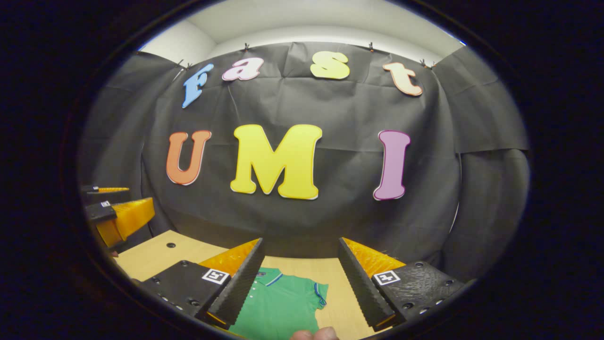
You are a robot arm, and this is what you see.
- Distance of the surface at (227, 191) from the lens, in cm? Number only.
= 55.6
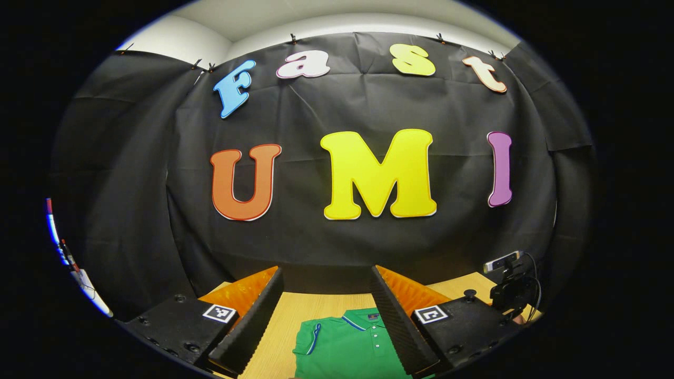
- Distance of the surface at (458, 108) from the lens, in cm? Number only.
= 39.6
